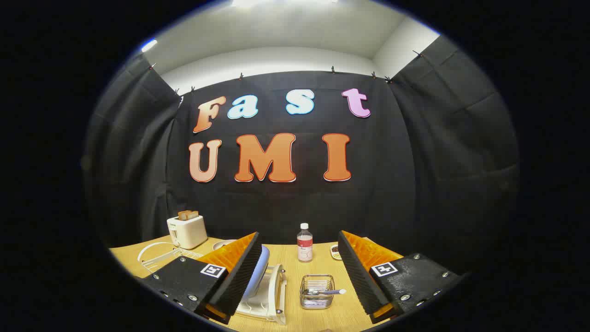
How far would I have to move to get from the surface at 273,262 to the surface at 223,205 in a straight line? Tell me briefly.
~48.5 centimetres
Depth of the surface at 287,179 minus depth of the surface at 273,262? Tell me briefly.
It's 31.6 centimetres farther away.
From this vantage point, how far off is the surface at 232,161? Tell me briefly.
81.0 centimetres, roughly.
Checking: how far is the surface at 303,219 from my camera right now? Tell me briefly.
75.5 centimetres from the camera.
